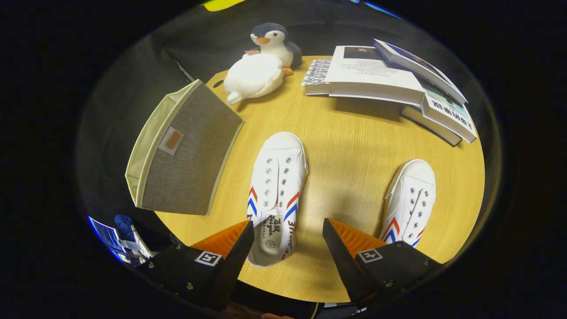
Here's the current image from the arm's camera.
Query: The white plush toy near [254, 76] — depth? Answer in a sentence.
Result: Looking through the camera, the white plush toy near [254, 76] is about 26.4 centimeters away.
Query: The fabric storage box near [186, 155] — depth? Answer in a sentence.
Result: Looking through the camera, the fabric storage box near [186, 155] is about 20.1 centimeters away.
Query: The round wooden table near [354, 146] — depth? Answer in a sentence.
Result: Looking through the camera, the round wooden table near [354, 146] is about 23.1 centimeters away.
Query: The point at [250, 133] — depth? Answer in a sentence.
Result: Looking through the camera, the point at [250, 133] is about 31.7 centimeters away.
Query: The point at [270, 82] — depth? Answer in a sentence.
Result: Looking through the camera, the point at [270, 82] is about 27.3 centimeters away.
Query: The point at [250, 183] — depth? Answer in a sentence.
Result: Looking through the camera, the point at [250, 183] is about 27.3 centimeters away.
